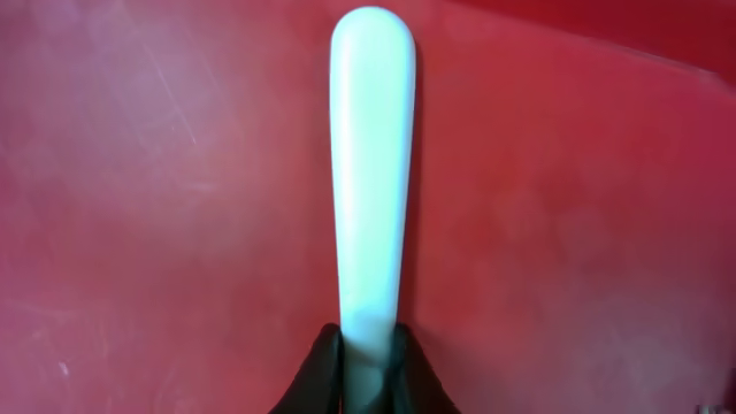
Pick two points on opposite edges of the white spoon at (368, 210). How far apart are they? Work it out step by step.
Real size ≈ 1.7 cm
Opposite edges: (335, 210), (405, 210)
Apparent size = 405 - 335 = 70 px
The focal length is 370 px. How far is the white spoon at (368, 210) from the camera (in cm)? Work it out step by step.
Distance = focal length · real size / apparent size = 370 · 1.7 / 70 = 9.0 cm
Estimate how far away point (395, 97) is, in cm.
8.8
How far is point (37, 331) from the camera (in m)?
0.104
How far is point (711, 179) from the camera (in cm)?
9.5
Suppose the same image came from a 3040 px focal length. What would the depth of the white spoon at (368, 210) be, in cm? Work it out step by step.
Distance = focal length · real size / apparent size = 3040 · 1.7 / 70 = 73.8 cm
